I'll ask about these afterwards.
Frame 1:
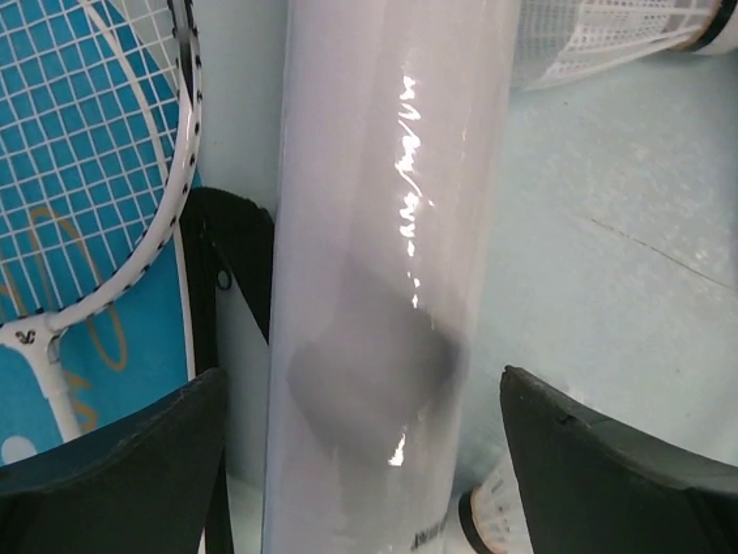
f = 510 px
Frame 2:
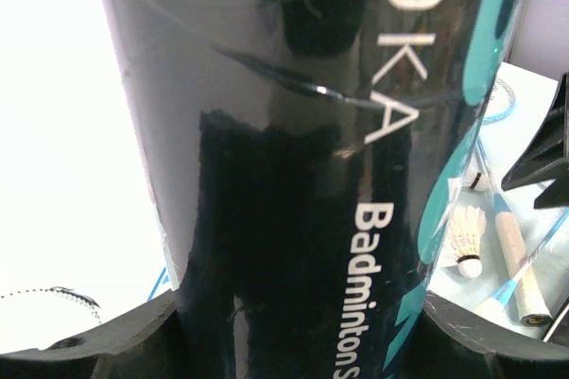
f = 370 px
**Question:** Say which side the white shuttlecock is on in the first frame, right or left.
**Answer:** right

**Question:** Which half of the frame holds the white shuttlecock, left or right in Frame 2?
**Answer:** right

